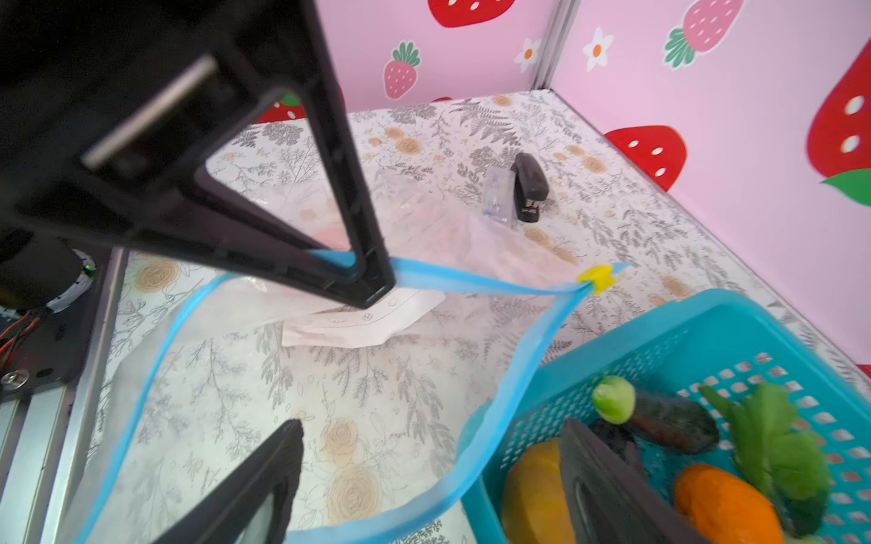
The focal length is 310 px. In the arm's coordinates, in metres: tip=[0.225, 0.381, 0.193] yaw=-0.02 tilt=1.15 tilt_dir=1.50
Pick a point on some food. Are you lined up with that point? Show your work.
Food: pixel (730, 512)
Going straight down, the gripper lands at: (401, 493)
Gap right in the picture ≈ 0.214 m
Gap up in the picture ≈ -0.015 m
Picture right, in the arm's axes = (cos(yaw), sin(yaw)) = (cos(-0.02), sin(-0.02)) = (1.000, -0.020)
Picture up, in the arm's axes = (-sin(yaw), cos(yaw)) = (0.020, 1.000)
Move = gap right × picture right + gap up × picture up = 0.214 × (1.000, -0.020) + (-0.015) × (0.020, 1.000) = (0.214, -0.019) m
Goal = tip + move = (0.225, 0.381) + (0.214, -0.019) = (0.439, 0.362) m
Distance to move = √(0.214² + (-0.019)²) = 0.215 m
Lined up (within 0.02 m)? 0.215 ≥ 0.02, so no
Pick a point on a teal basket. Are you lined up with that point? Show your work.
Teal basket: pixel (712, 338)
Going straight down, the gripper lands at: (401, 493)
Gap right in the picture ≈ 0.246 m
Gap up in the picture ≈ 0.091 m
Picture right, in the arm's axes = (cos(yaw), sin(yaw)) = (cos(-0.02), sin(-0.02)) = (1.000, -0.020)
Picture up, in the arm's axes = (-sin(yaw), cos(yaw)) = (0.020, 1.000)
Move = gap right × picture right + gap up × picture up = 0.246 × (1.000, -0.020) + 0.091 × (0.020, 1.000) = (0.248, 0.086) m
Goal = tip + move = (0.225, 0.381) + (0.248, 0.086) = (0.473, 0.467) m
Distance to move = √(0.248² + 0.086²) = 0.262 m
Lined up (within 0.02 m)? 0.262 ≥ 0.02, so no
